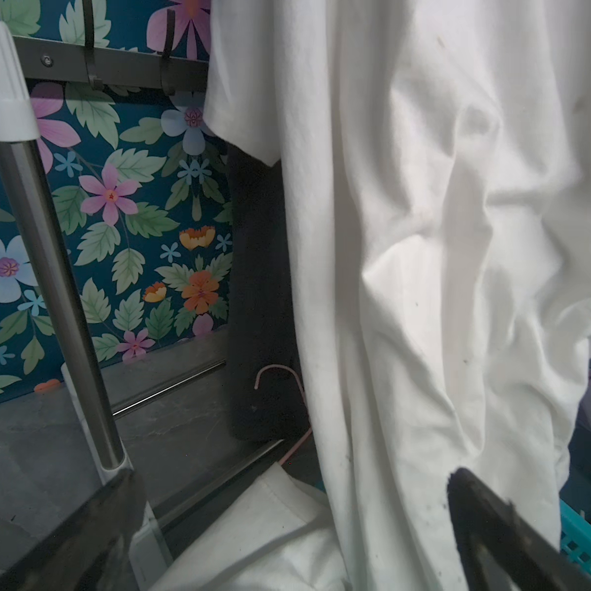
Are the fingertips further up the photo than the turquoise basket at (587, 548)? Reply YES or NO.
YES

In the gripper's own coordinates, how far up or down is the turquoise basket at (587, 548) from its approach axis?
down by 25.9 cm

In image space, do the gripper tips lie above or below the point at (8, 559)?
above

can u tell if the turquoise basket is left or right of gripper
right

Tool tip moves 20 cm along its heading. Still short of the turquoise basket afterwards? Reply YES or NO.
NO

